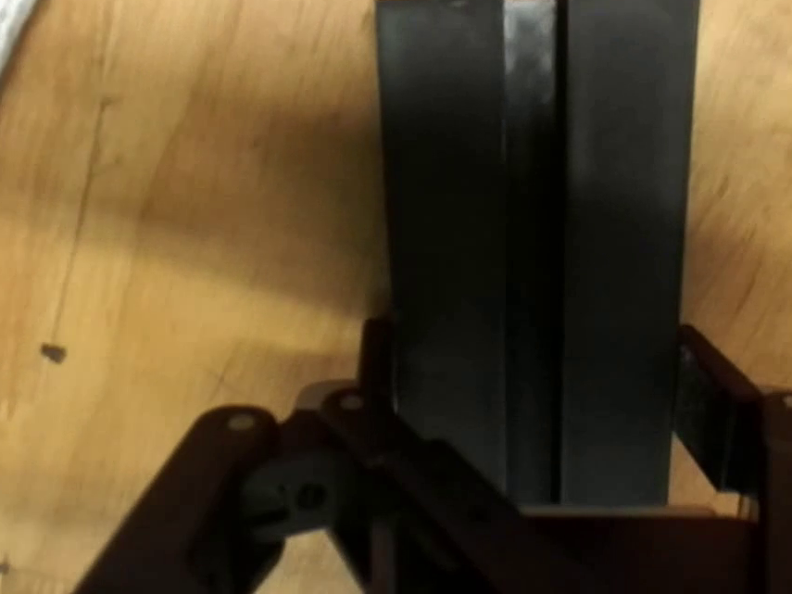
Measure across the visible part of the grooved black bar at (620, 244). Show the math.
Real size ≈ 2.5 cm
Opposite edges: (564, 244), (682, 244)
Apparent size = 682 - 564 = 118 px
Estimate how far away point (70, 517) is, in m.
0.180
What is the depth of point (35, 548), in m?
0.182
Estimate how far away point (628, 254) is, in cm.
14.4
